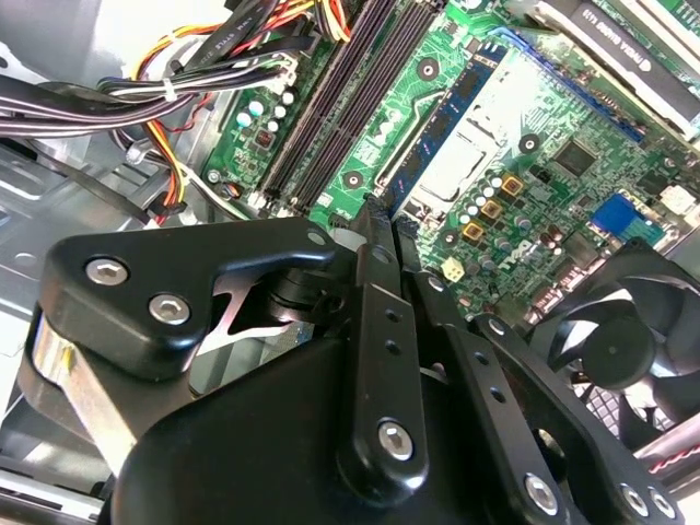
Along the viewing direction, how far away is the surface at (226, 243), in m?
Approximately 0.094 meters.
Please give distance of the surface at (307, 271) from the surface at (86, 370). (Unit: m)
Approximately 0.053 meters.
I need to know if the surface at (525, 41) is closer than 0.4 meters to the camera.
Yes.
